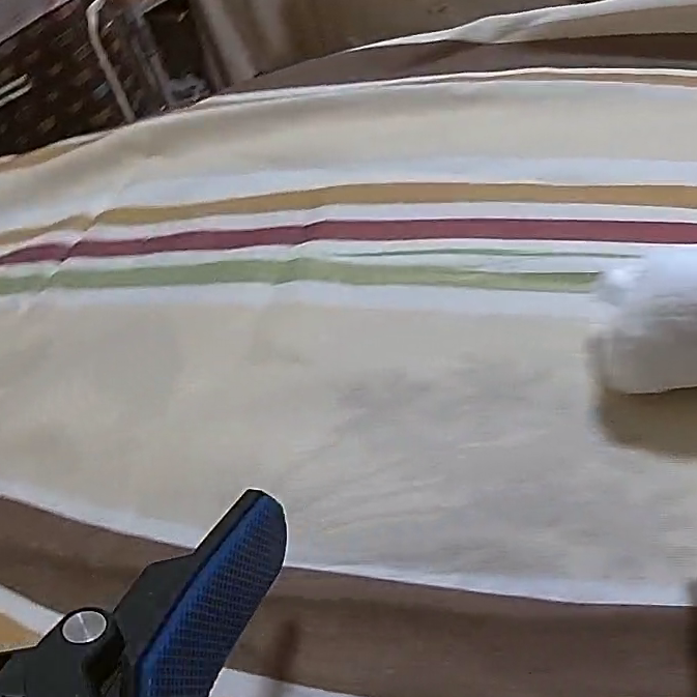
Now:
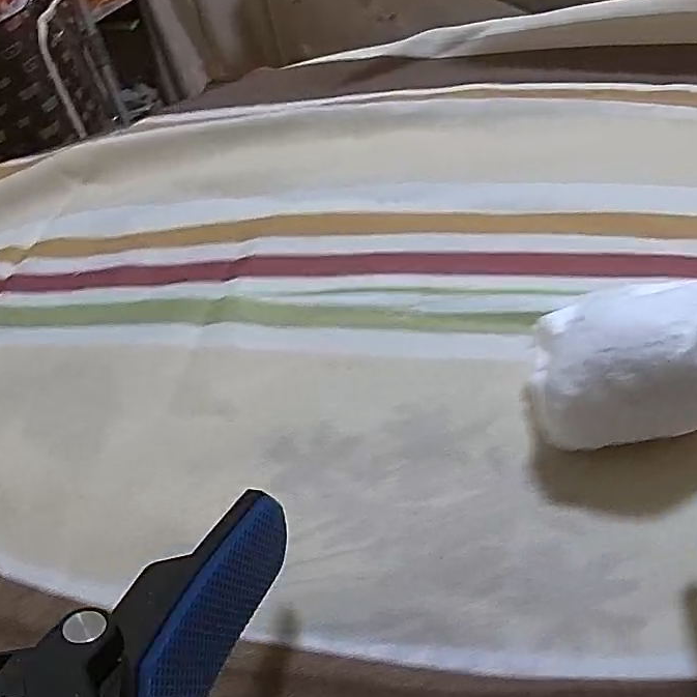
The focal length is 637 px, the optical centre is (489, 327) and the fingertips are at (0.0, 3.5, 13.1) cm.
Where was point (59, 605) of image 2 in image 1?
[125, 544]
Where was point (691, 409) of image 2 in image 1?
out of view
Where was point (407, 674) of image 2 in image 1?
[474, 601]
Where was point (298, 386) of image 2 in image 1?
[370, 338]
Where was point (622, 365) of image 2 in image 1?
[686, 307]
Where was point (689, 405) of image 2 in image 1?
out of view
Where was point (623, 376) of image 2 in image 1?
[687, 317]
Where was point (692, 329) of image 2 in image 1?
out of view
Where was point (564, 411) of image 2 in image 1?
[631, 352]
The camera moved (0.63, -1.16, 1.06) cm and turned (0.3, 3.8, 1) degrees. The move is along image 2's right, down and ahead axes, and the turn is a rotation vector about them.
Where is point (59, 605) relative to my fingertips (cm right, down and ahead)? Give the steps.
In image 1: (125, 544)
Lens distortion: too large to triangulate
Depth ≈ 12.5 cm
Right of the camera ≈ -11.1 cm
Down from the camera ≈ 7.2 cm
Offset = (right, down, depth) − fingertips = (-11.1, 7.2, 12.5) − (0.0, 3.5, 13.1) = (-11.1, 3.7, -0.6) cm
Is that point where the fingertips would close? no
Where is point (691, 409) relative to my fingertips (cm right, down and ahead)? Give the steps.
In image 1: out of view, so can't triangulate
Depth ≈ 12.8 cm
Right of the camera ≈ 4.2 cm
Down from the camera ≈ 1.7 cm
Offset = (right, down, depth) − fingertips = (4.2, 1.7, 12.8) − (0.0, 3.5, 13.1) = (4.2, -1.8, -0.3) cm
Is that point where the fingertips would close? no
